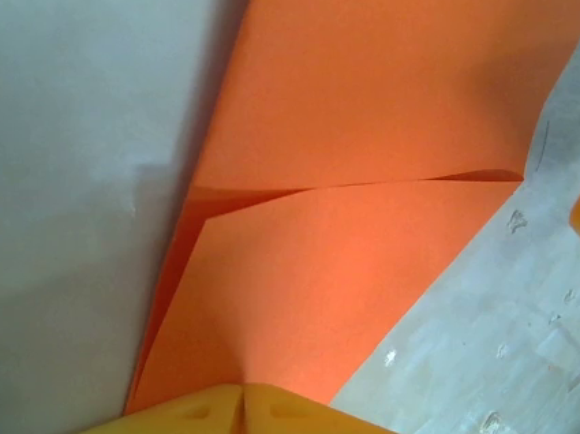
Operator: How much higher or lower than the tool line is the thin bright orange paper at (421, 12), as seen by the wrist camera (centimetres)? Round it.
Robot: I'd say 6 centimetres up.
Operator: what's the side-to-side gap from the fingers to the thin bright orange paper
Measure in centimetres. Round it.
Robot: I'd say 3 centimetres to the right.
